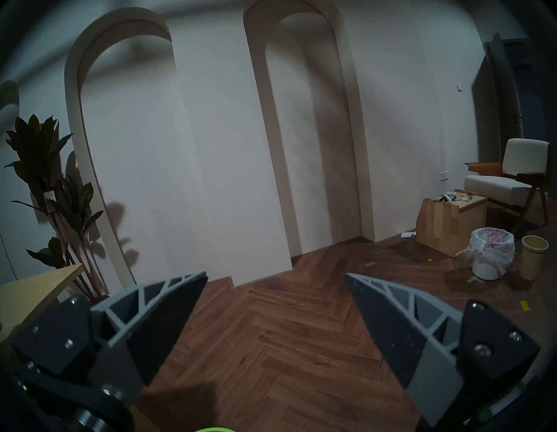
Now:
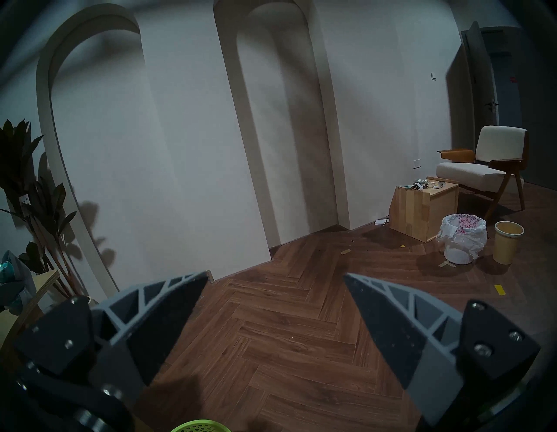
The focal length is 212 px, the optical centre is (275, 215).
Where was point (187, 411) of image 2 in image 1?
[201, 418]
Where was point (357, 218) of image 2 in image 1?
[382, 230]
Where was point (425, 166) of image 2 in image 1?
[453, 178]
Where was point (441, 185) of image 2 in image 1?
[470, 197]
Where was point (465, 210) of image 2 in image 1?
[493, 224]
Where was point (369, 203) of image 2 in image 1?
[395, 215]
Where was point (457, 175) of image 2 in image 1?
[484, 188]
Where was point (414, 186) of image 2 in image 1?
[443, 199]
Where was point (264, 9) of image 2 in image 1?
[292, 20]
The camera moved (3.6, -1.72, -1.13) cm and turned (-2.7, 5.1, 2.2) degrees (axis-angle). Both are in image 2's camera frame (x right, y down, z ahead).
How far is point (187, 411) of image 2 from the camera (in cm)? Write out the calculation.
In image 1: (201, 418)
Lens distortion: too large to triangulate
Depth ≈ 72.4 cm
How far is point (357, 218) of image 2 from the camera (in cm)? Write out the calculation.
In image 1: (382, 230)
Lens distortion: small
Without the rotation = (382, 230) rotated by (2.7, -5.1, -2.2) degrees = (359, 216)
Shift in x = 359 − 357 = 2 px, too small to triangulate
Depth ≈ 193.0 cm
